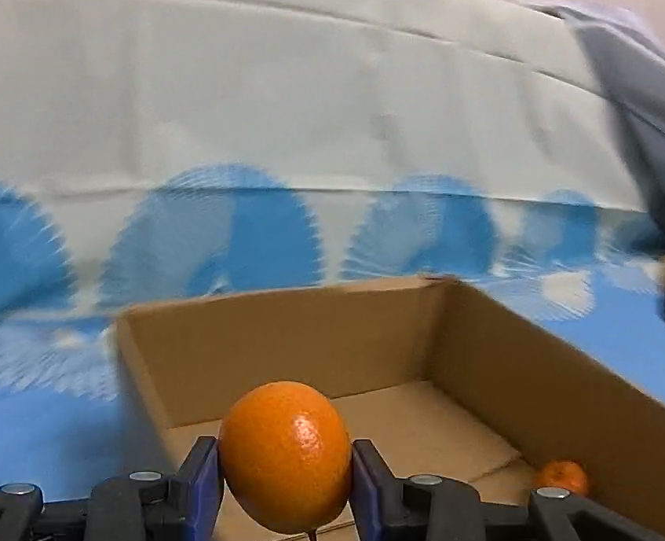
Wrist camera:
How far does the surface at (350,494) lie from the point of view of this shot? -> About 14 cm from the camera.
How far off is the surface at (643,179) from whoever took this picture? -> About 106 cm from the camera.
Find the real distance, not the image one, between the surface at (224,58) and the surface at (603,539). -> roughly 64 cm
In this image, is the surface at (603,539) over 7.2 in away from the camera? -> No
